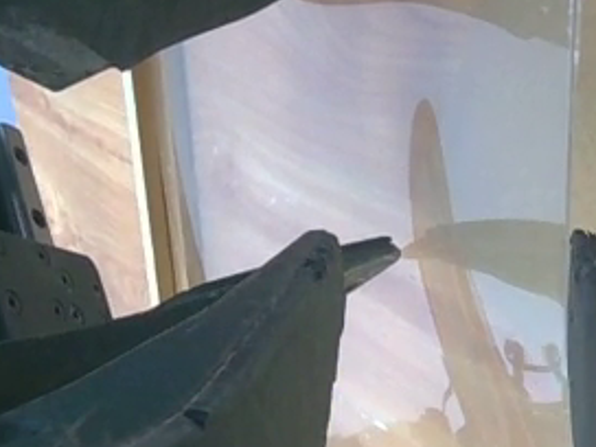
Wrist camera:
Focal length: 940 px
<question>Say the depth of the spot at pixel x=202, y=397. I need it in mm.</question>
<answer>86</answer>
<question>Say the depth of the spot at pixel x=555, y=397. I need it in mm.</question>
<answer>232</answer>
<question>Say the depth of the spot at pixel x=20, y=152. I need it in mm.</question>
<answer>281</answer>
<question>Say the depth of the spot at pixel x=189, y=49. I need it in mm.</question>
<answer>401</answer>
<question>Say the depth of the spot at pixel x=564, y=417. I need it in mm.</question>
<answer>230</answer>
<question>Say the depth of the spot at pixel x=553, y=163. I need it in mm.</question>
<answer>207</answer>
